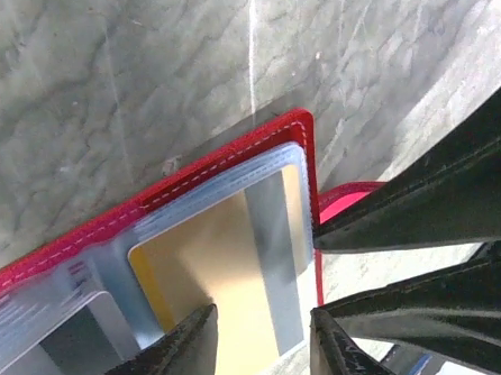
Suppose the camera were aimed squarely at the gold-brown credit card at x=218, y=263. Which way, right or left, should it pan to center the pale grey card at x=61, y=345? Answer: left
From the camera's angle, does the pale grey card at x=61, y=345 head right if it's pushed away from the gold-brown credit card at x=218, y=263? Answer: no
